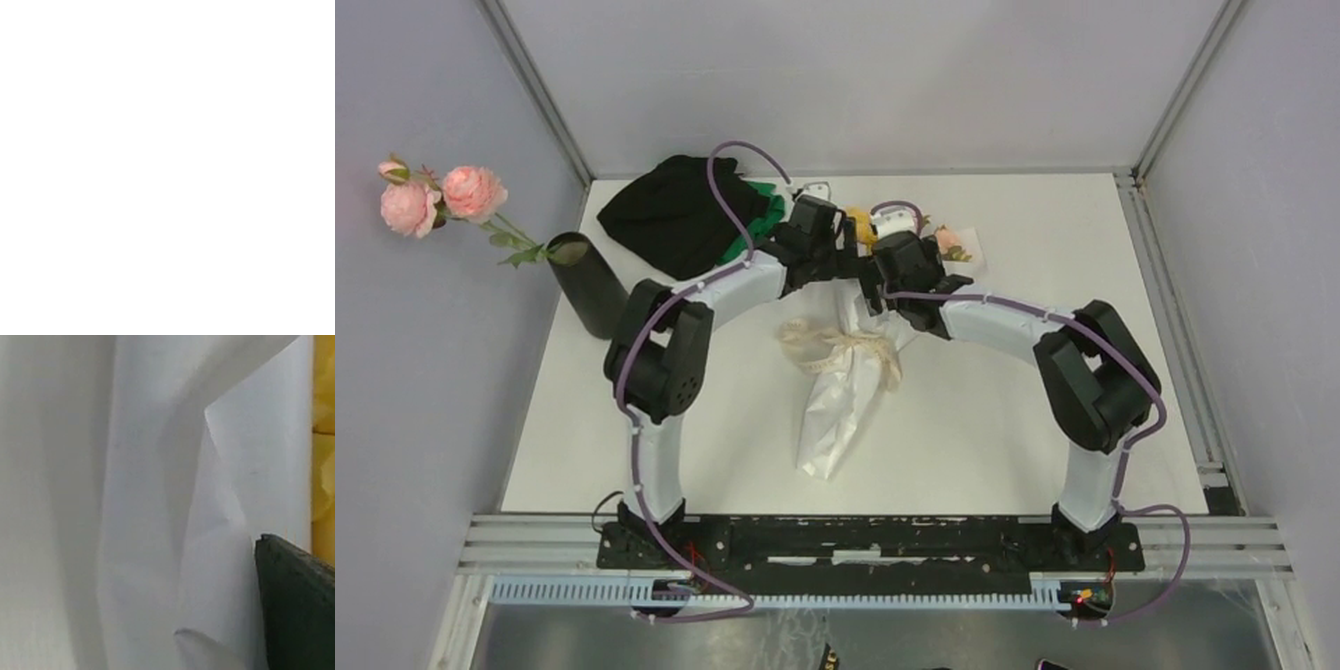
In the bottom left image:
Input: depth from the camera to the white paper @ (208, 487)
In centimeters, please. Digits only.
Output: 14.4
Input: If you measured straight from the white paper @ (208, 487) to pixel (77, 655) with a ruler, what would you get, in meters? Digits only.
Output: 0.087
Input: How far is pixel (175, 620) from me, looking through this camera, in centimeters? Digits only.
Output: 14.6
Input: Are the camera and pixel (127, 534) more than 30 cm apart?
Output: no
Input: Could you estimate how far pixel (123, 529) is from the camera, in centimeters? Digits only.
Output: 15.0
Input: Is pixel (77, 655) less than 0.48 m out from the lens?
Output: yes
